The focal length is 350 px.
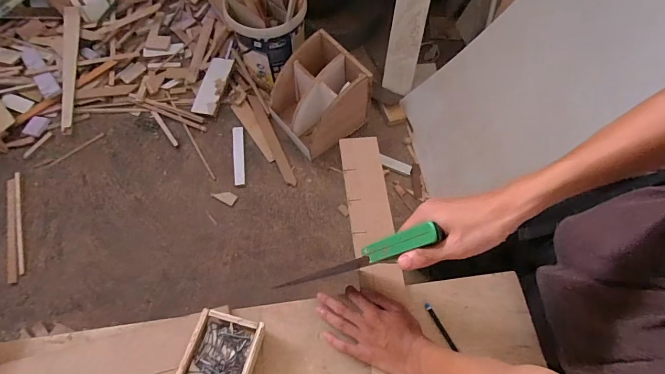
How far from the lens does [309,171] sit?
4.821ft

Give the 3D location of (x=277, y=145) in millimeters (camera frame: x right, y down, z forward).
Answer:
(-234, -177, 1492)

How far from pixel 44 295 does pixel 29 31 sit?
1.188 metres

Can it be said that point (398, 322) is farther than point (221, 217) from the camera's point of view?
No

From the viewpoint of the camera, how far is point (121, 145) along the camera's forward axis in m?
1.479

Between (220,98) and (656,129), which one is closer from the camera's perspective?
(656,129)

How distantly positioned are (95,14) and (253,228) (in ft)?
4.197

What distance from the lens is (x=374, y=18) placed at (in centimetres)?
183.1

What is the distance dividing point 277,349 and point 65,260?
3.946 feet

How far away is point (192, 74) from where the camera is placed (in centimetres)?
158.8

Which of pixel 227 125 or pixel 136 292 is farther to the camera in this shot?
pixel 227 125

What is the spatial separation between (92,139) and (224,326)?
1344 millimetres

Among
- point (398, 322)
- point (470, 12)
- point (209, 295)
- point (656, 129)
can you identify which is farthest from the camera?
point (470, 12)

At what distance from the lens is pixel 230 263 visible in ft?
4.333

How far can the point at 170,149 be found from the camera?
147.6 cm

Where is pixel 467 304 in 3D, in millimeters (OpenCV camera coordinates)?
(218, 191, 571)

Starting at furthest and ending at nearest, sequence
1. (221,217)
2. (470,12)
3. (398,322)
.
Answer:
1. (470,12)
2. (221,217)
3. (398,322)

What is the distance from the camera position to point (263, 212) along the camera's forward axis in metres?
1.407

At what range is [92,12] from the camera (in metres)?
1.636

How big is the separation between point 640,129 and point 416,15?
4.212 ft

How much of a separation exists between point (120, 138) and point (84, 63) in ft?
1.363

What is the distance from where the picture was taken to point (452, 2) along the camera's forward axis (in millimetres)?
1715

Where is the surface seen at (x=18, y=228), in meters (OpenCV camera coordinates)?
(-1.220, 0.162, 1.370)
